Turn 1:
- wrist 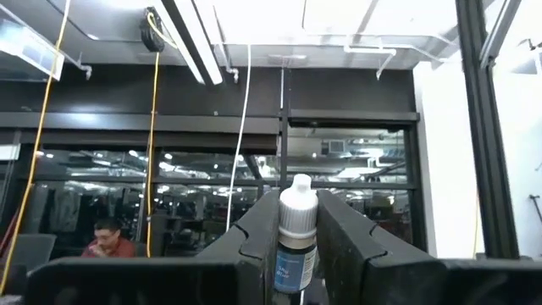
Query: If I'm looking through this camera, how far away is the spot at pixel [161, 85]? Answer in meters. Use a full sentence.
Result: Relative to the camera, the spot at pixel [161, 85] sits at a depth of 2.99 metres.
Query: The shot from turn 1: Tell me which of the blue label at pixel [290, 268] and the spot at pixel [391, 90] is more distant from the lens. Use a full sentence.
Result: Seen from the camera, of the blue label at pixel [290, 268] and the spot at pixel [391, 90] the further one is the spot at pixel [391, 90].
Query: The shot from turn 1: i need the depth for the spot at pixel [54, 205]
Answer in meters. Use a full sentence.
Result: From where the picture was taken, the spot at pixel [54, 205] is about 3.05 metres away.
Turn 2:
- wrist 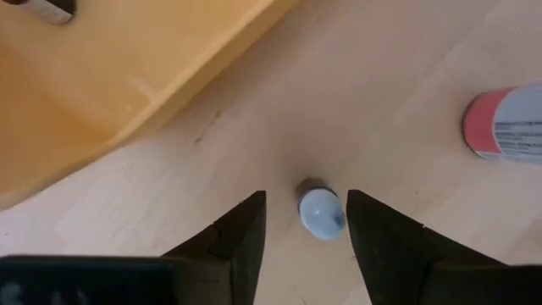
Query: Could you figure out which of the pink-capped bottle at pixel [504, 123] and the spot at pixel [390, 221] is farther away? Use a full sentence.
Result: Between the spot at pixel [390, 221] and the pink-capped bottle at pixel [504, 123], the one that lies farther from the camera is the pink-capped bottle at pixel [504, 123].
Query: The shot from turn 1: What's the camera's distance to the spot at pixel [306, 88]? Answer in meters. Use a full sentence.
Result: The distance from the camera to the spot at pixel [306, 88] is 2.97 metres.
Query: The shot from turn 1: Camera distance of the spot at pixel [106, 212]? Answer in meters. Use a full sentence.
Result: The camera sees the spot at pixel [106, 212] at a depth of 3.03 metres.
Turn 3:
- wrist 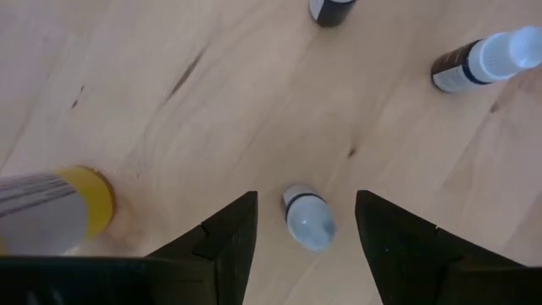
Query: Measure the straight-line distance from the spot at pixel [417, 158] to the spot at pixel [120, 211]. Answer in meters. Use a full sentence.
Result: Measured point to point, the spot at pixel [417, 158] and the spot at pixel [120, 211] are 0.15 metres apart.
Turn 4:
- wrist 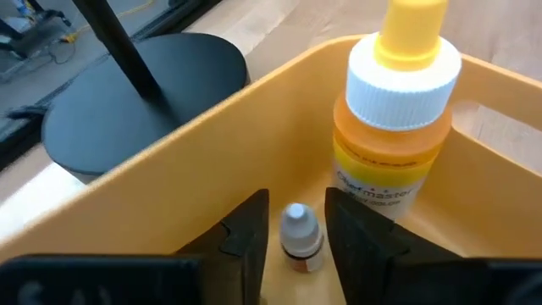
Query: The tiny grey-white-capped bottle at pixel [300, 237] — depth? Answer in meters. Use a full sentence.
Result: The depth at the tiny grey-white-capped bottle at pixel [300, 237] is 0.11 metres.
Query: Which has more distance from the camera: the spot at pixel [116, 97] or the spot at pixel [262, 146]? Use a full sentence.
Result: Of the spot at pixel [262, 146] and the spot at pixel [116, 97], the one farther from the camera is the spot at pixel [116, 97].
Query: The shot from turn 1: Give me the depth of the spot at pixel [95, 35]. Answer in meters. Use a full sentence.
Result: Relative to the camera, the spot at pixel [95, 35] sits at a depth of 2.61 metres.
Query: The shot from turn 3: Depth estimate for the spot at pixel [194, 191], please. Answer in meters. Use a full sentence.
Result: The spot at pixel [194, 191] sits 0.13 metres from the camera.
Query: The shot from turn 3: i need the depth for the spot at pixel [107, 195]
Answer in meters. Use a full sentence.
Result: The image puts the spot at pixel [107, 195] at a depth of 0.12 metres.
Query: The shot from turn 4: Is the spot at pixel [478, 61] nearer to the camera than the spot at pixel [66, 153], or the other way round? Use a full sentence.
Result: Of the spot at pixel [66, 153] and the spot at pixel [478, 61], the one in front from the camera's view is the spot at pixel [478, 61].
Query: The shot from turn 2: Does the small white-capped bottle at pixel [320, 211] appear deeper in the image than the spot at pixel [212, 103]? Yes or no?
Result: No.
